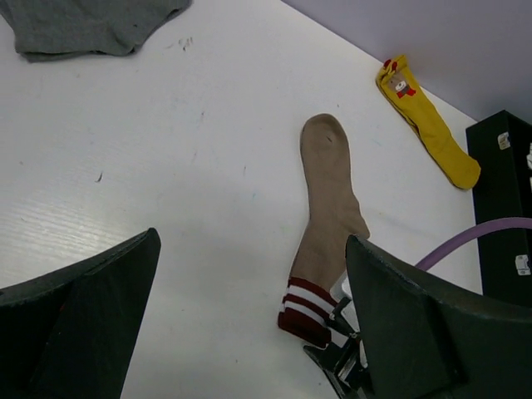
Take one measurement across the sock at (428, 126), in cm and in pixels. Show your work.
Real size ≈ 27.1 cm
Edges: (385, 62), (470, 187)
Size in pixels = √((470 - 385)² + (187 - 62)²) = 151 px
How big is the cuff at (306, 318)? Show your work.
Real size ≈ 6.5 cm
Edges: (300, 338), (318, 286)
Size in pixels = √((318 - 300)² + (338 - 286)²) = 55 px
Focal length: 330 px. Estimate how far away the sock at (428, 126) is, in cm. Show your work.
Depth = focal length × real size / size in pixels = 330 × 27.1 / 151 = 59.2 cm
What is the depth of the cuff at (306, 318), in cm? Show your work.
Depth = focal length × real size / size in pixels = 330 × 6.5 / 55 = 39.0 cm
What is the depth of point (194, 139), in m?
0.395
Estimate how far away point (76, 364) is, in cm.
8.5
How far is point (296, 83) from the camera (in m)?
0.490
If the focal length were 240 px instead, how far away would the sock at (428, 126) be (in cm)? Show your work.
Depth = focal length × real size / size in pixels = 240 × 27.1 / 151 = 43.1 cm
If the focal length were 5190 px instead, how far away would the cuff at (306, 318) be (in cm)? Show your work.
Depth = focal length × real size / size in pixels = 5190 × 6.5 / 55 = 613.4 cm
